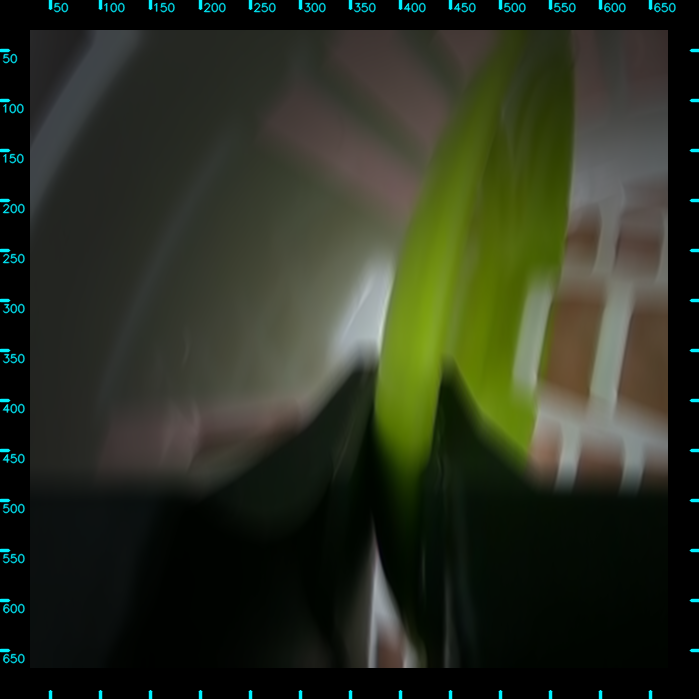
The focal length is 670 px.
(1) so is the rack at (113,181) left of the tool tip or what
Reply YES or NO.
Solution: YES
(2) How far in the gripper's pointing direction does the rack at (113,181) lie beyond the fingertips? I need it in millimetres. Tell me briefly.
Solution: Roughly 16 millimetres ahead of the tips.
